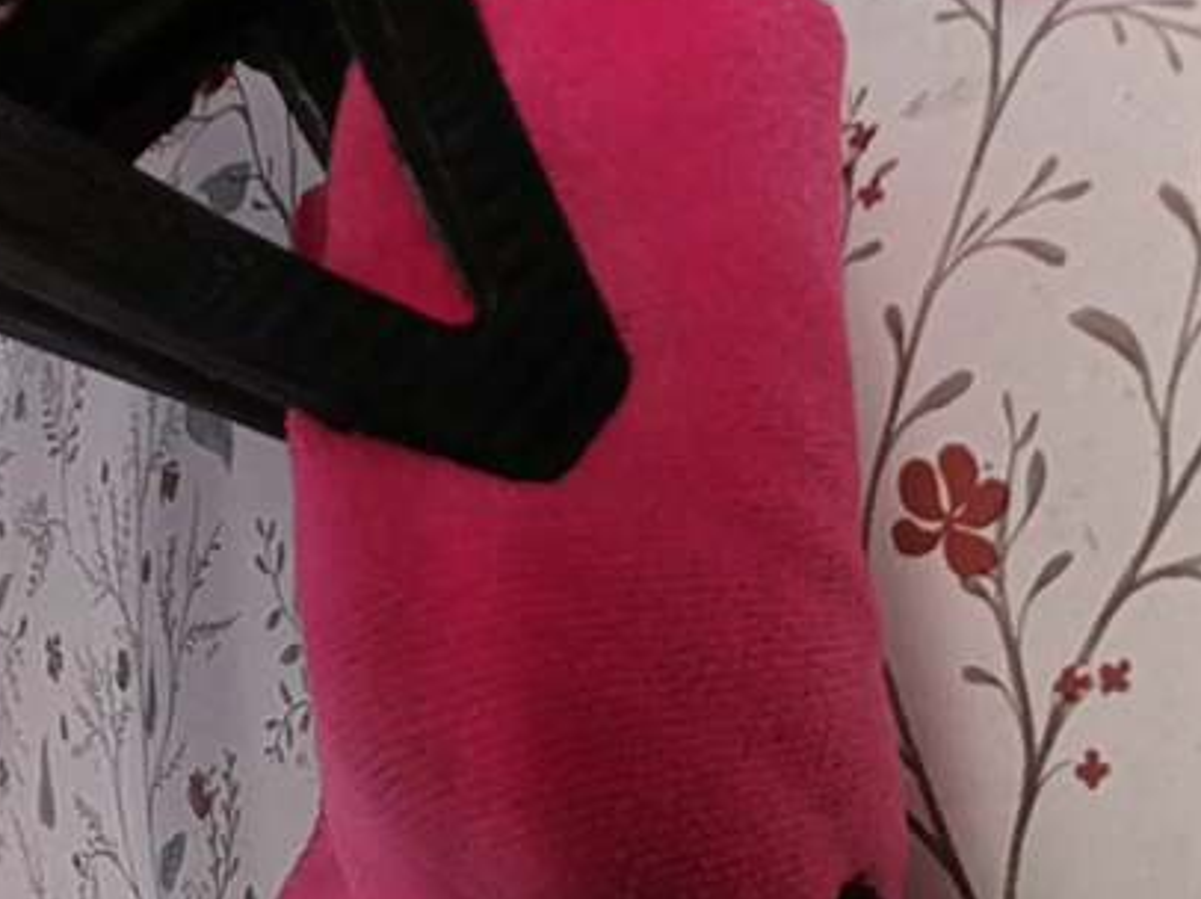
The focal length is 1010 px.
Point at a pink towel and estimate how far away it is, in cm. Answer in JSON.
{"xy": [607, 734], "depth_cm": 8.0}
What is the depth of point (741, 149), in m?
0.097
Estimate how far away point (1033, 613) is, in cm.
10.7
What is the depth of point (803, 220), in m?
0.101
